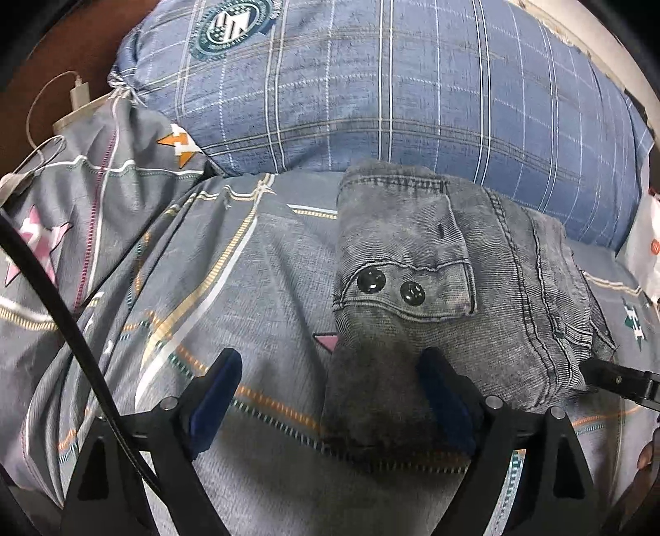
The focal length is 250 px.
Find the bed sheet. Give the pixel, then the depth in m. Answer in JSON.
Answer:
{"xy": [256, 289], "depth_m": 0.187}

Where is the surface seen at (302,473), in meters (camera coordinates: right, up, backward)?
(-0.014, -0.097, -0.102)

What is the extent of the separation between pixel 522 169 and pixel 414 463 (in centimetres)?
44.1

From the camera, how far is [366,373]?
0.11 m

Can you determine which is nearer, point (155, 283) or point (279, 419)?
point (279, 419)

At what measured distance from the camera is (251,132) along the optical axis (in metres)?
0.32

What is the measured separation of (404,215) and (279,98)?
0.28 m

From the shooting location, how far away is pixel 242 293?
184mm

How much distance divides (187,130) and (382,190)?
34.4 centimetres

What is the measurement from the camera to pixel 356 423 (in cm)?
10.1

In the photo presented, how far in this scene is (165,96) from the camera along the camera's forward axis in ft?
0.88

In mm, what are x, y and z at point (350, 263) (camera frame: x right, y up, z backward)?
(12, 10, -140)

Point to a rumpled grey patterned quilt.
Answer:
[95, 198]

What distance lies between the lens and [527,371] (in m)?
0.10

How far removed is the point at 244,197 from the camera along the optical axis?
0.29m

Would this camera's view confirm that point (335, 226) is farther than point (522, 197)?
No

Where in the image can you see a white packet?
(644,248)

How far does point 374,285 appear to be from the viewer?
0.429 feet

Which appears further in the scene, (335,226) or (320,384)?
(335,226)

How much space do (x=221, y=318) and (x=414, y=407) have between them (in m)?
0.14

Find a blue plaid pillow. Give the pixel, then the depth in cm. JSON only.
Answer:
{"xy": [392, 83], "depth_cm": 26.5}
